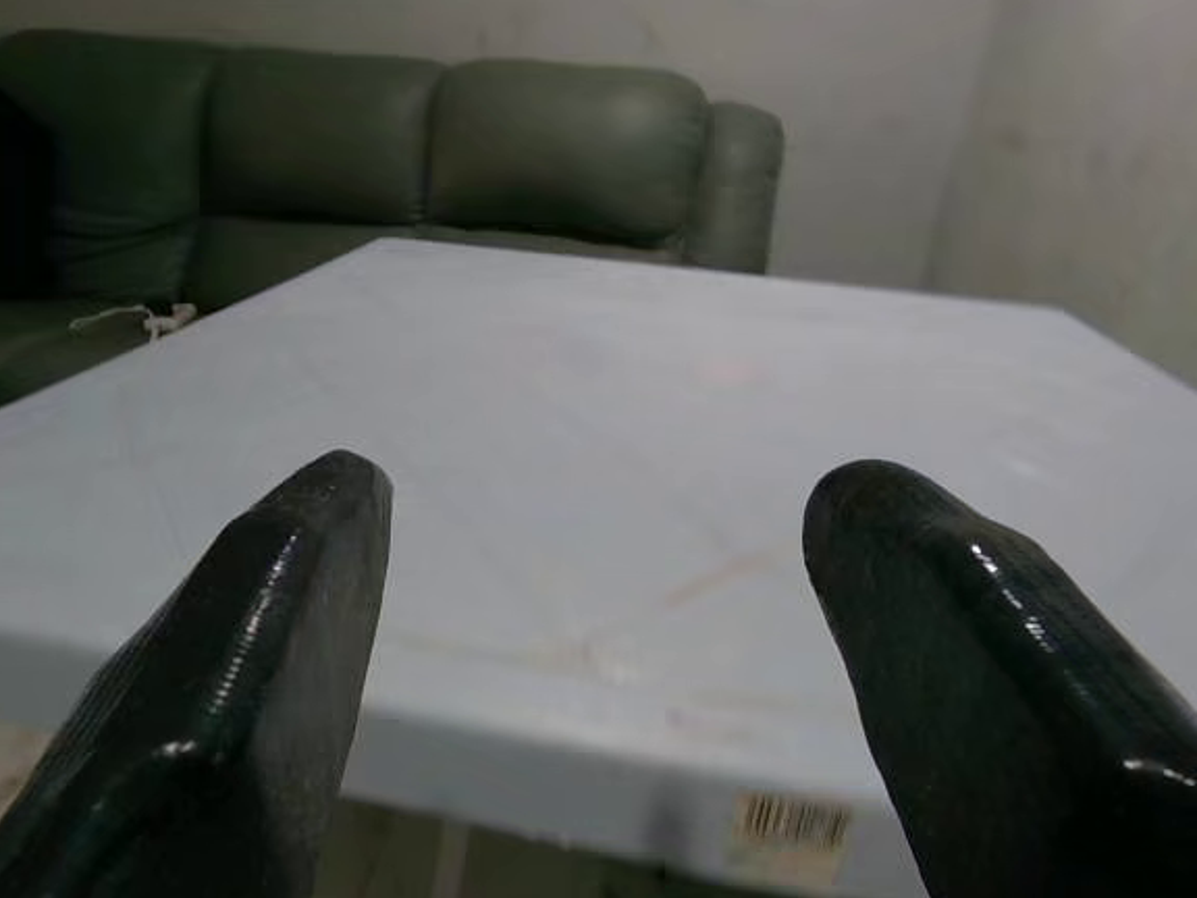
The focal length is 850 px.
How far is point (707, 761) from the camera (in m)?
0.234
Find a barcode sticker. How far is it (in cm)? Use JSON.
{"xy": [788, 838], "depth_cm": 22.7}
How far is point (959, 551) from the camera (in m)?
0.074
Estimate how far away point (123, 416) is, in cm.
43.2
